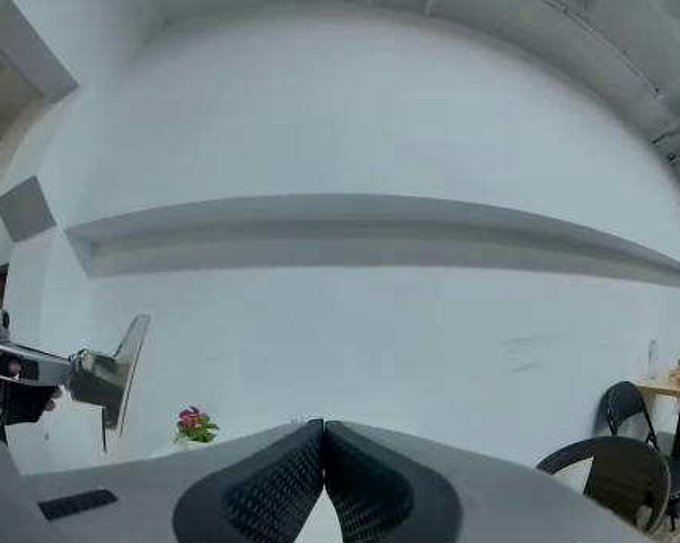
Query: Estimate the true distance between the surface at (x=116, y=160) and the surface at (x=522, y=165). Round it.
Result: Around 1.51 metres.
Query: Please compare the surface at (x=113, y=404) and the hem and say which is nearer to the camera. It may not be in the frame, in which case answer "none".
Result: none
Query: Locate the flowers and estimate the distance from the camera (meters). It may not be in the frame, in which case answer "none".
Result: (x=193, y=424), 0.49 metres
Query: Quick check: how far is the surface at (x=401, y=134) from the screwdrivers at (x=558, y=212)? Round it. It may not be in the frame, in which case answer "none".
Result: none
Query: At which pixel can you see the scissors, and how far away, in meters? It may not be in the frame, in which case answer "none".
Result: none
